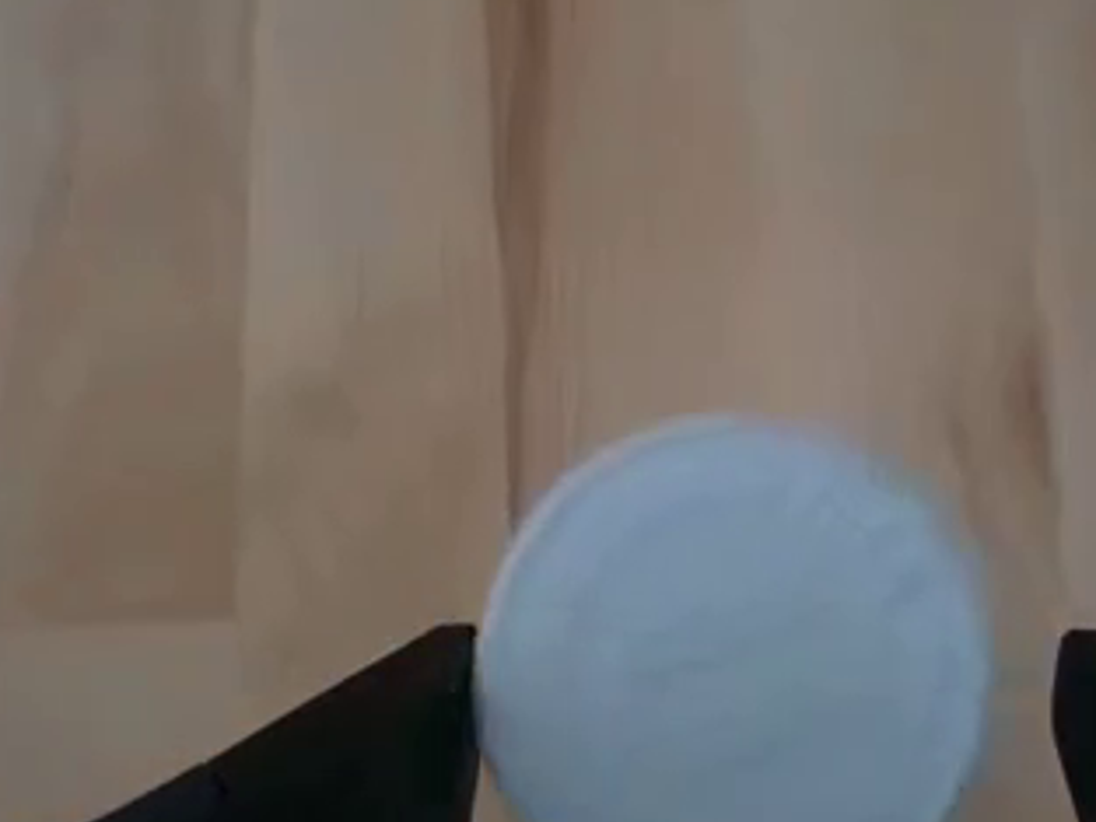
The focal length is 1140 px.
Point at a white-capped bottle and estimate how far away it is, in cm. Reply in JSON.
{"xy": [737, 722], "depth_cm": 9.9}
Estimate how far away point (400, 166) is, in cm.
20.7
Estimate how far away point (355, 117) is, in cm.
20.9
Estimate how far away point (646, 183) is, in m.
0.205
